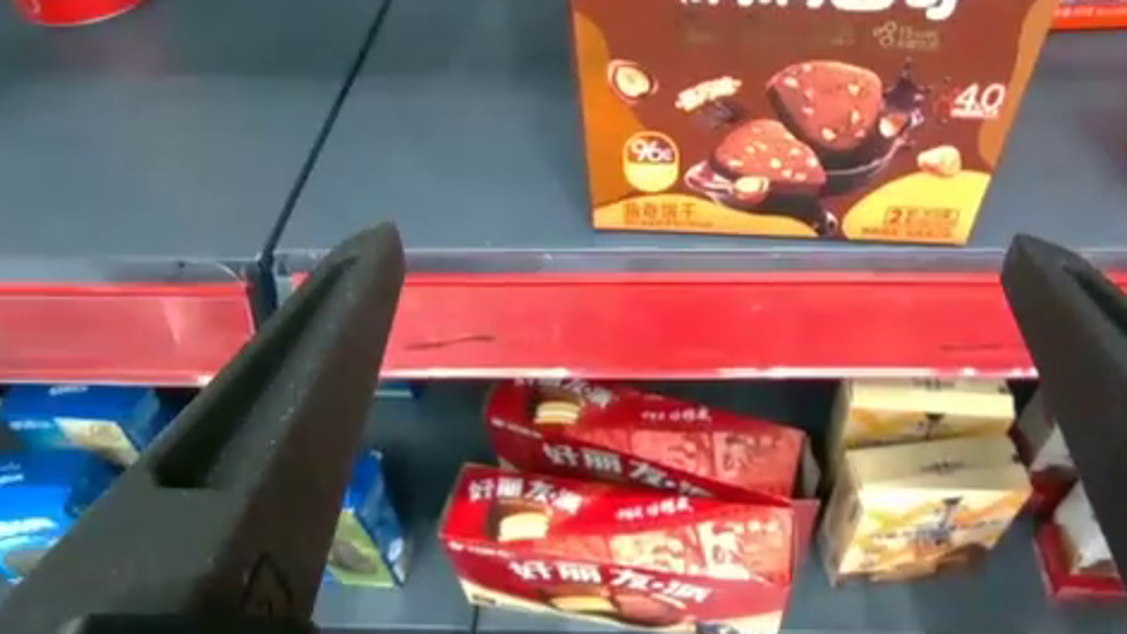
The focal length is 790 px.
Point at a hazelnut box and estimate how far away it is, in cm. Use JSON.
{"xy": [654, 561], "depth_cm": 51.8}
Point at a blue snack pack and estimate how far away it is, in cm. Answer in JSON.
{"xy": [5, 503], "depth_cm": 52.8}
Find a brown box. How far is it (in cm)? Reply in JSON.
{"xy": [927, 503], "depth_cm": 52.8}
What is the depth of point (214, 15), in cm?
41.2
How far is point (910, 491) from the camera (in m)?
0.524
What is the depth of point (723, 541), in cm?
52.1
